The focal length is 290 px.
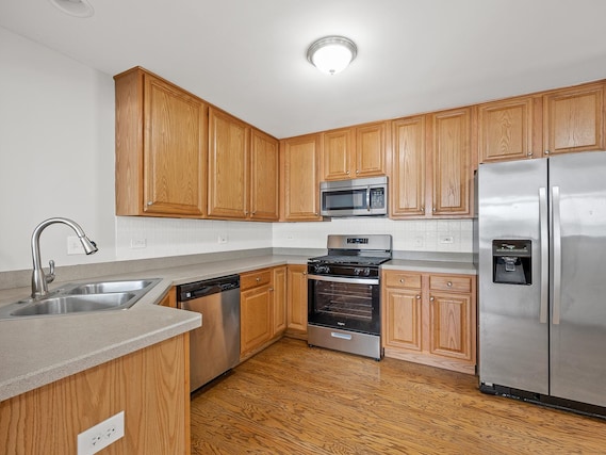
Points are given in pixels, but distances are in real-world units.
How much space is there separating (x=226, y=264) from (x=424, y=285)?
1.82 metres

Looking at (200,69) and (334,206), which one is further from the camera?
(334,206)

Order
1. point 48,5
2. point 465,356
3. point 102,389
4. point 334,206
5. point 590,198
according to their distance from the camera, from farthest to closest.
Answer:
1. point 334,206
2. point 465,356
3. point 590,198
4. point 48,5
5. point 102,389

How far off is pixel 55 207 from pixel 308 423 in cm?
212

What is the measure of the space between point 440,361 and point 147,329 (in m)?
2.50

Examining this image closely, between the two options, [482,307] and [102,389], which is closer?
[102,389]

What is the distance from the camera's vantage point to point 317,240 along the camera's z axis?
147 inches

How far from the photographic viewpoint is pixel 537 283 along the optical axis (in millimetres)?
2040

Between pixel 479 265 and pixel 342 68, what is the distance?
5.65 feet

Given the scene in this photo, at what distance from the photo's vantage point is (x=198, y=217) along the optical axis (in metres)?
2.54

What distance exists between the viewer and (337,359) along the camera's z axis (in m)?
2.74

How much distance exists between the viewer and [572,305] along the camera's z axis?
1946mm

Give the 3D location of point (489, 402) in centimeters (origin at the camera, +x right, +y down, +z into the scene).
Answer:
(133, 124, 209)

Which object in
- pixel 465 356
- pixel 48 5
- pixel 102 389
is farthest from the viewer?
pixel 465 356

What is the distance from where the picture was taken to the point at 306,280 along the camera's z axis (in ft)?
10.1

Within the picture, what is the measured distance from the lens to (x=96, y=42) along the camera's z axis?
5.78ft

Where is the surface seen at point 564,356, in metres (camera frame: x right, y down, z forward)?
(1.75, 0.86, 1.97)

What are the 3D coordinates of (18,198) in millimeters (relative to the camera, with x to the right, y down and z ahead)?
(-1680, -169, 1699)

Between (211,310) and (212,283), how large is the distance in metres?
0.20

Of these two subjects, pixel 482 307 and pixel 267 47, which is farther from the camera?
pixel 482 307

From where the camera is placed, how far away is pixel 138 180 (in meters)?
2.05

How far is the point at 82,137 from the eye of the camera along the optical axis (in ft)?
6.51

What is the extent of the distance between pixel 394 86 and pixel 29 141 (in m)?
2.54
